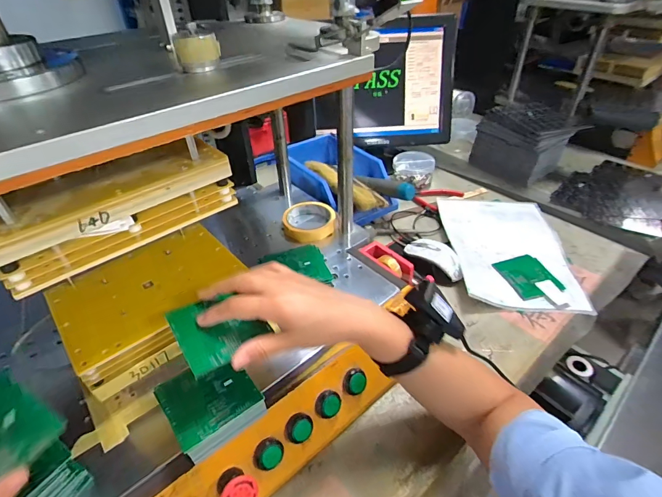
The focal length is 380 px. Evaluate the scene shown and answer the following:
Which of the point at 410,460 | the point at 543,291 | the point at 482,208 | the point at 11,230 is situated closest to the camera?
the point at 11,230

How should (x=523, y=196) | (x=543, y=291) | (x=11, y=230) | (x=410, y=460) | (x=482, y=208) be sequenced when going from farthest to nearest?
(x=523, y=196)
(x=482, y=208)
(x=543, y=291)
(x=410, y=460)
(x=11, y=230)

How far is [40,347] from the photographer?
48.0 cm

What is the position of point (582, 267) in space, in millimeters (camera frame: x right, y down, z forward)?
(463, 36, 698)

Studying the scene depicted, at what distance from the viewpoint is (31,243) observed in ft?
0.922

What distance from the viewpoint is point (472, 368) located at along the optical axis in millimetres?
404

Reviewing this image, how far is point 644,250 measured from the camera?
73.2 centimetres

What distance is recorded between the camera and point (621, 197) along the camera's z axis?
2.699ft

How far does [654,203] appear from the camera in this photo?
82.1cm

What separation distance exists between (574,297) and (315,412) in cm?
46.4

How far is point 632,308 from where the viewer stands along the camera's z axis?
1.499 m

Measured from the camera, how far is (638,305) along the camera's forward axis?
4.858ft

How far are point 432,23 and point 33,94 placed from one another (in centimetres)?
82.9

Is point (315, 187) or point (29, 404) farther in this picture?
point (315, 187)

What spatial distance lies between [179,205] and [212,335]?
0.126 metres

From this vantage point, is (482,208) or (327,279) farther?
(482,208)

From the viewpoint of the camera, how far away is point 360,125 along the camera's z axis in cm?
94.7

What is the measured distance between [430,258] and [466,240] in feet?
0.361

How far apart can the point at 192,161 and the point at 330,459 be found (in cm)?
36.4

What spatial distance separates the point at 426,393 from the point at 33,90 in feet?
1.566

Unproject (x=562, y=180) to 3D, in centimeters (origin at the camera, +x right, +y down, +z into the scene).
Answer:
(55.1, -16.1, 90.3)

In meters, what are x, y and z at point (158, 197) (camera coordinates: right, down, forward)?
(-0.149, -0.045, 0.329)

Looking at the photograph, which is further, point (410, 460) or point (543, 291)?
point (543, 291)
